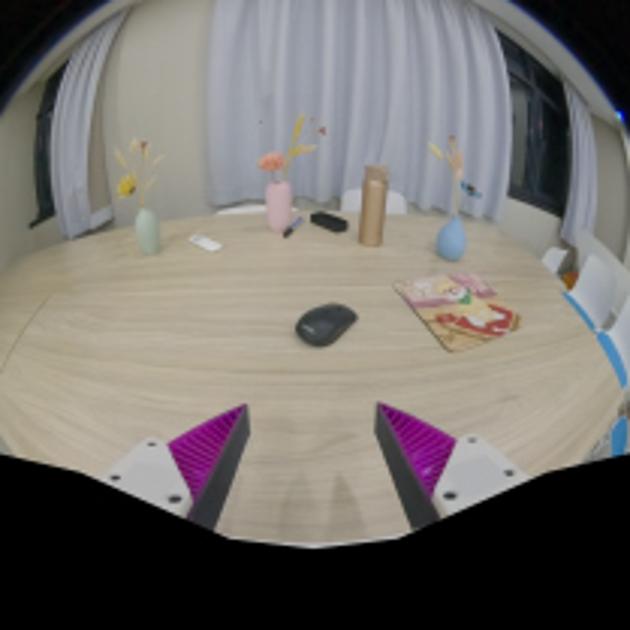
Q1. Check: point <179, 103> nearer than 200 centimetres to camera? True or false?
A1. true

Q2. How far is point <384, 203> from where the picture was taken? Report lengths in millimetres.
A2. about 606 millimetres

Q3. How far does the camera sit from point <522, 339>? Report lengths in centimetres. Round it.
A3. about 41 centimetres

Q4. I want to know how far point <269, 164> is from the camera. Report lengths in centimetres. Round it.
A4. about 59 centimetres

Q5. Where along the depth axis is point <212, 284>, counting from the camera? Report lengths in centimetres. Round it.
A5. about 52 centimetres

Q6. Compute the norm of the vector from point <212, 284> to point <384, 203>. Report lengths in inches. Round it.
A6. about 18 inches

